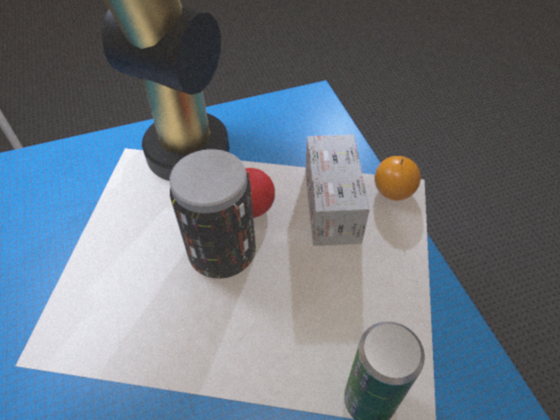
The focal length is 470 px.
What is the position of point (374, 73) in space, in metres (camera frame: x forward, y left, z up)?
(2.073, -0.417, 0.599)

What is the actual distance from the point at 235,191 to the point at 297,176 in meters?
0.217

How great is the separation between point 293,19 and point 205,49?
1.955 metres

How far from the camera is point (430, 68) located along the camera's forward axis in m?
2.093

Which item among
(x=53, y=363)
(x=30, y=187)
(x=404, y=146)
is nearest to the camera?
(x=53, y=363)

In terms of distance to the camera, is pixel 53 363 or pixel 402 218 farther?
pixel 402 218

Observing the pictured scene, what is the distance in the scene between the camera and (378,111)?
1916 mm

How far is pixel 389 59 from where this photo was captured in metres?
2.137

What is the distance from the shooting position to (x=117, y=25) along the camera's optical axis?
530 millimetres

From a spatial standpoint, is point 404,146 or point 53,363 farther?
point 404,146

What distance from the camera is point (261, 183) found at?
593mm

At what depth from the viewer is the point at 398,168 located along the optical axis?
0.611 m

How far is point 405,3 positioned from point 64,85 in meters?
1.712

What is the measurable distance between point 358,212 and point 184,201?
20.4cm

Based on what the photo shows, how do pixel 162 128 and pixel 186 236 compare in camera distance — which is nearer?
pixel 186 236

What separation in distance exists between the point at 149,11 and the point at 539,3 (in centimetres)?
258.9

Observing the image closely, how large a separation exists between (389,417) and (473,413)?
0.095 m

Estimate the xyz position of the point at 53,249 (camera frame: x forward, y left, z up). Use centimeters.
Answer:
(60.5, 29.0, -5.0)

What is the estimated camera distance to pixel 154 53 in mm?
520

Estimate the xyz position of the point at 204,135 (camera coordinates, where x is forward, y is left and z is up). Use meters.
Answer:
(0.659, 0.105, 0.104)

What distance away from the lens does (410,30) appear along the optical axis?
2283mm

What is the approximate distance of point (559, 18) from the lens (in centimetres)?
234.0

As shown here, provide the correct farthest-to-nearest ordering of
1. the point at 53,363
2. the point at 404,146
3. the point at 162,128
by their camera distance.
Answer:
the point at 404,146 → the point at 162,128 → the point at 53,363
